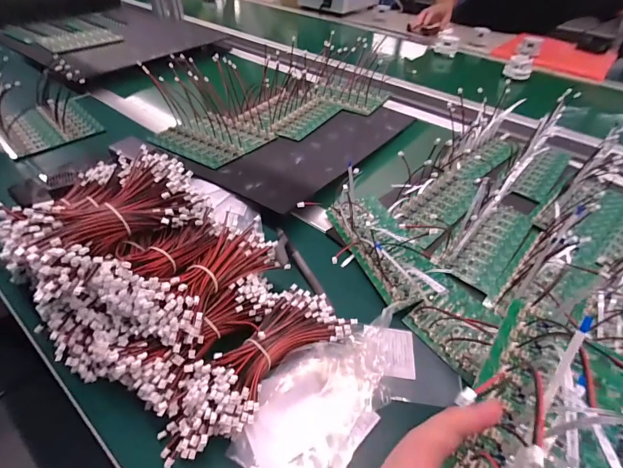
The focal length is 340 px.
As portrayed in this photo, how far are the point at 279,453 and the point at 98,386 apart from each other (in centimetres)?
20.0

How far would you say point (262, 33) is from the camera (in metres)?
2.079

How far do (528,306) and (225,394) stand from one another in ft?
0.852

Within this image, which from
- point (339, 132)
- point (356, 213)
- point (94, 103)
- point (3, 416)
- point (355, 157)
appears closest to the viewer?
point (356, 213)

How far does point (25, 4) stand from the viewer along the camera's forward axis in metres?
1.160

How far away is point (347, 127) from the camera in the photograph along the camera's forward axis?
713mm

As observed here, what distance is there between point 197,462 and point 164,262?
186 millimetres

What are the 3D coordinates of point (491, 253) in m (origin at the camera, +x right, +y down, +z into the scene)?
(0.251, 0.027, 0.470)

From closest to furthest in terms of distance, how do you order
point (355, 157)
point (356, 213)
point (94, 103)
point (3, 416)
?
point (356, 213), point (355, 157), point (94, 103), point (3, 416)

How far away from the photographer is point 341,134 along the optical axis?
0.685m

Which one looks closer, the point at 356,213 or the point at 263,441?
the point at 263,441

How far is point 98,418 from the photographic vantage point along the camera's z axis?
326 mm

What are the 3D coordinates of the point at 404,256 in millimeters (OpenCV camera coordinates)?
(123, 30, 447)

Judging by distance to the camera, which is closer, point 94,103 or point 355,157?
point 355,157

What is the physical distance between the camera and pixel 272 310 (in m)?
0.360

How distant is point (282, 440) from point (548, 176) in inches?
24.39

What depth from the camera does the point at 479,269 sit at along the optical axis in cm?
44.8

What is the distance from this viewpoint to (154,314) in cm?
29.6

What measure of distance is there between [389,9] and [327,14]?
0.252 meters

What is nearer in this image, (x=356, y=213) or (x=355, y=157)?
(x=356, y=213)

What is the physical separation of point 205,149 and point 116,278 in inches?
14.31

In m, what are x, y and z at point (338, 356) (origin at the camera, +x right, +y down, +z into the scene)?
(0.027, 0.125, 0.346)

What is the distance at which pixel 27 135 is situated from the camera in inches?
25.58
